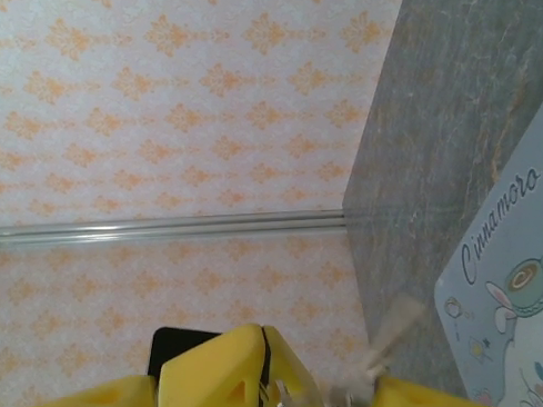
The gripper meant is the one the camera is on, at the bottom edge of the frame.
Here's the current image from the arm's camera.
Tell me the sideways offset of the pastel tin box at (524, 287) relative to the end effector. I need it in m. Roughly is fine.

Right: 0.12m

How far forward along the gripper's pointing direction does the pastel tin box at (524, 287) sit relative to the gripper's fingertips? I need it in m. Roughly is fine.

Approximately 0.10m

